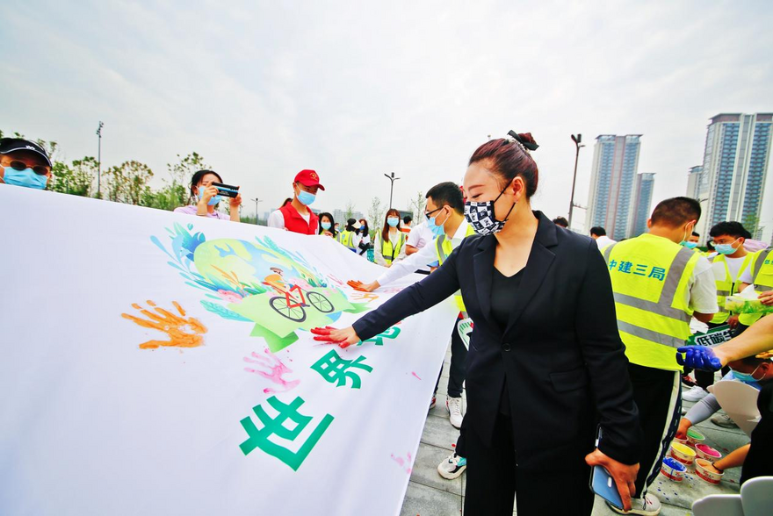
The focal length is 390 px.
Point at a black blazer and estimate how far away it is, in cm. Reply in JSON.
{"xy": [536, 348], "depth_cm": 106.7}
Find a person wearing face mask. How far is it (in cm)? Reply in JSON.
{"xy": [439, 250], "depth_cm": 218.5}
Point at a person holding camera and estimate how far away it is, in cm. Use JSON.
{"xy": [209, 197], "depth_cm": 238.3}
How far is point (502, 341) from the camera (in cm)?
110.2
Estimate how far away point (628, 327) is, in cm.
174.0
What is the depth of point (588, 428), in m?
1.095
